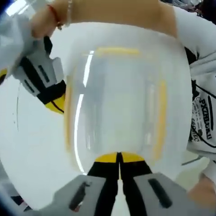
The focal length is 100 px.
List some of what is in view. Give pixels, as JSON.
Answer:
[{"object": "white table", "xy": [25, 148]}]

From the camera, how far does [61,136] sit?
20.7 cm

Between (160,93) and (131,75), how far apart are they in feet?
0.252

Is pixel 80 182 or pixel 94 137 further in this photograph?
pixel 94 137

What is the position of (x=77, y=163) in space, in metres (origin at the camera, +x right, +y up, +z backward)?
(-0.081, -0.139, -0.202)

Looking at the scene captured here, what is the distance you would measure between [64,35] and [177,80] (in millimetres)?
360

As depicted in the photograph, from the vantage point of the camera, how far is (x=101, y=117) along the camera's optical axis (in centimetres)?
19.7

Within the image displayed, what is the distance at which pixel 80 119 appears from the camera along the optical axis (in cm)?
20.2

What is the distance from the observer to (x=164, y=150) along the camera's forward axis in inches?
7.17

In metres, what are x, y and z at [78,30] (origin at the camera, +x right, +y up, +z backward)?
(-0.101, 0.239, -0.211)

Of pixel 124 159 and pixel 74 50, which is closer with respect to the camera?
pixel 124 159

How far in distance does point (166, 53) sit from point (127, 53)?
0.110 meters

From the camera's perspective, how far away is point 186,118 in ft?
0.583

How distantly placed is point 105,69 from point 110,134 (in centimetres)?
14.2

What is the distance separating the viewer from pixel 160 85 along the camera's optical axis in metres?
0.186

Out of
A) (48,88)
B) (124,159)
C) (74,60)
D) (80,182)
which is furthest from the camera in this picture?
(74,60)

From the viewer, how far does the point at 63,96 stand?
0.127 metres

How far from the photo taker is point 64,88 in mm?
126
